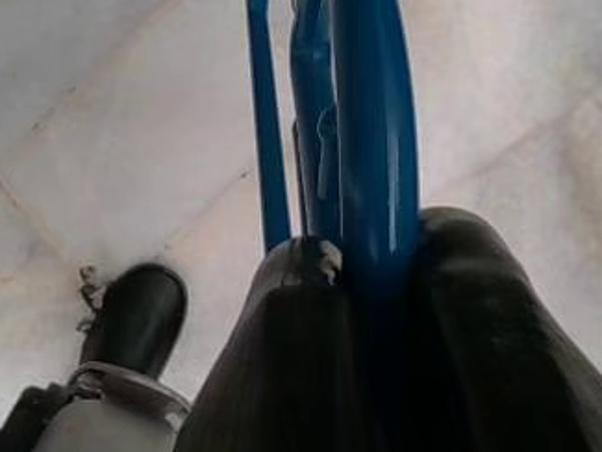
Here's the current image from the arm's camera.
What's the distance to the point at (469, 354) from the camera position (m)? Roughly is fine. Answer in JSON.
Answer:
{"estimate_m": 0.06}
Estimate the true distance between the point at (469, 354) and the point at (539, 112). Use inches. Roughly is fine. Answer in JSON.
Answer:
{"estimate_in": 26}
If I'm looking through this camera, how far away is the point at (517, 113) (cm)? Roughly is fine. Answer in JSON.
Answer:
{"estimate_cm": 67}
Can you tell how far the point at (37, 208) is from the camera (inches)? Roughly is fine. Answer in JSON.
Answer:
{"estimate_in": 24}
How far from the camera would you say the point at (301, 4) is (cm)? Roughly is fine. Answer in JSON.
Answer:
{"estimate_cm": 12}
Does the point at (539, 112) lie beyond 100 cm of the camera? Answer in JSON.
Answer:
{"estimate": false}
